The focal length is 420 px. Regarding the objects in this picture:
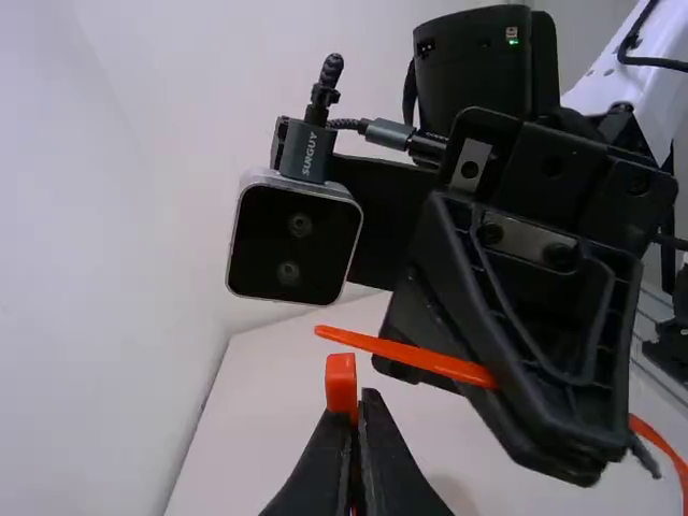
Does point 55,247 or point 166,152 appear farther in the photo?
point 166,152

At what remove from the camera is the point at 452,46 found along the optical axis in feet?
0.64

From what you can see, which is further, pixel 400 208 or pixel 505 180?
pixel 400 208

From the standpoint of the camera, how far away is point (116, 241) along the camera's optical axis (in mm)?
688

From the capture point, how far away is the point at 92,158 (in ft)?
2.28

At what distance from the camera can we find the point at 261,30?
0.79 metres

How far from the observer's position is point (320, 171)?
145mm

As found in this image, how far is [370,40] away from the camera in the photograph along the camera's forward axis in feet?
2.65

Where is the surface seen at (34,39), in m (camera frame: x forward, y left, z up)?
(0.644, 0.492, 0.344)

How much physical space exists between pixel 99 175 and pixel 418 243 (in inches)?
28.93

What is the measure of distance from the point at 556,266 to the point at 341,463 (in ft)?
0.30

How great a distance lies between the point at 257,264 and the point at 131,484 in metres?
0.56

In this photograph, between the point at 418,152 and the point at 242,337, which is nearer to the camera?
the point at 418,152

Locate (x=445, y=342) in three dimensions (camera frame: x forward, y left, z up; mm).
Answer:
(104, -23, -20)

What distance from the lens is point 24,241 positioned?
50.3cm

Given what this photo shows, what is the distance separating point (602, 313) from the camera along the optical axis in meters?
0.10

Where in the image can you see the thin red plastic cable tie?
[340, 378]

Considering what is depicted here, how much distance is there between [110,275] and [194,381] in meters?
0.26
